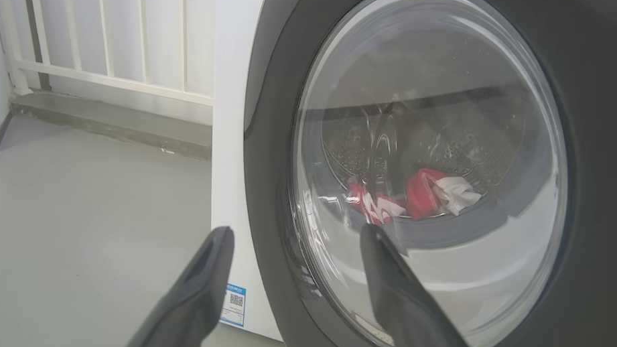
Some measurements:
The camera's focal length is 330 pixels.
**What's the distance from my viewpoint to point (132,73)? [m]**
~1.44 metres.

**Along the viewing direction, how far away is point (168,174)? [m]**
~1.32 metres.

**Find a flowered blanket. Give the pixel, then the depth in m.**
Not in frame.

